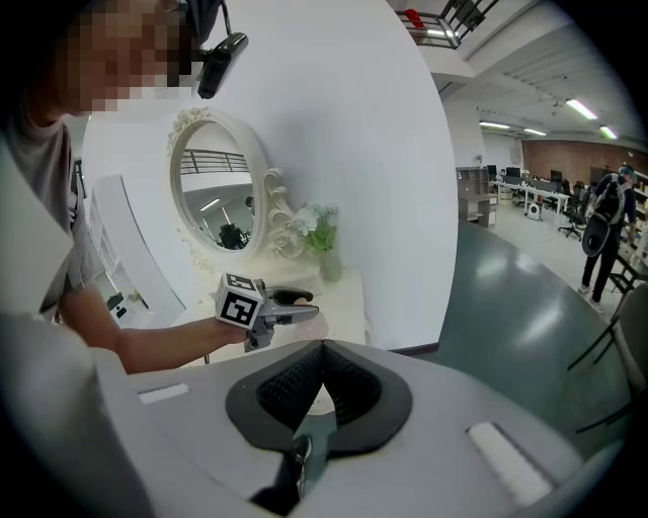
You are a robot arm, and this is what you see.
> Give the depth of point (217,147) relative to the camera.
The depth of point (217,147) is 43.2 centimeters.
> What's the distance from my viewpoint to point (454,327)?
Looking through the camera, point (454,327) is about 103.4 centimeters away.
> What's the length of the vector from point (454,327) to point (418,314)?
The straight-line distance between point (454,327) and point (418,314) is 79.4 centimeters.
> Taking depth into account, what's the distance between point (346,162) and point (390,265)?
The vector from point (346,162) to point (390,265) has a length of 40.8 centimeters.
> What's the camera depth reading for point (211,210)?
The depth of point (211,210) is 57.6 centimeters.
